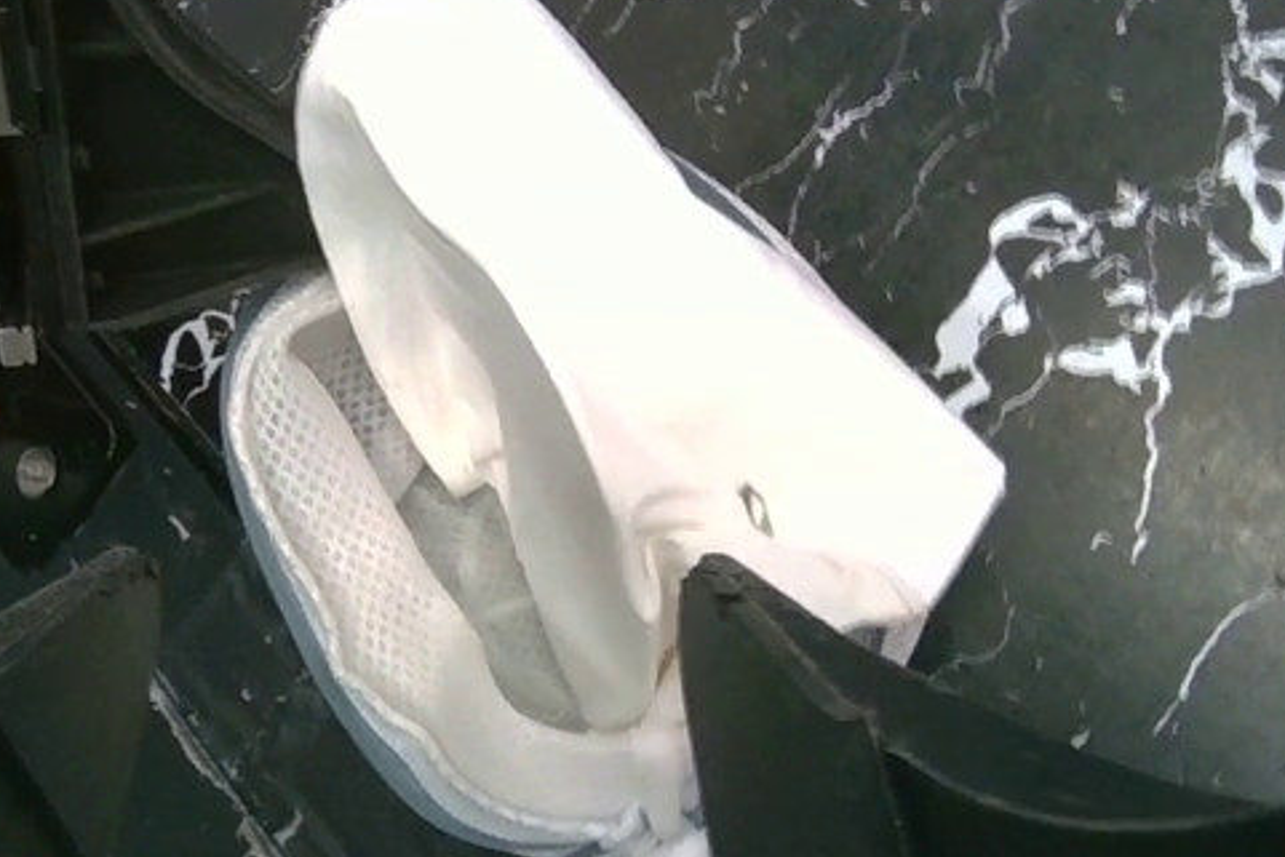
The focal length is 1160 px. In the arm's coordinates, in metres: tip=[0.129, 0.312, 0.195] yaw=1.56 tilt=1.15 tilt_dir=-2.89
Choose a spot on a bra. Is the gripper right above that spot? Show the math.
Bra: at (597, 324)
Going straight down, the gripper lands at: (632, 609)
Offset right in the picture ~ 0.002 m
Offset up in the picture ~ 0.050 m
Picture right, in the arm's axes = (cos(yaw), sin(yaw)) = (cos(1.56), sin(1.56)) = (0.011, 1.000)
Picture up, in the arm's axes = (-sin(yaw), cos(yaw)) = (-1.000, 0.011)
Move = offset right * picture right + offset up * picture up = 0.002 * (0.011, 1.000) + 0.050 * (-1.000, 0.011) = (-0.050, 0.003) m
Goal = tip + move = (0.129, 0.312) + (-0.050, 0.003) = (0.079, 0.315) m
Distance to move = sqrt((-0.050)**2 + 0.003**2) = 0.050 m
Lined up (within 0.02 m)? 0.050 >= 0.02, so no
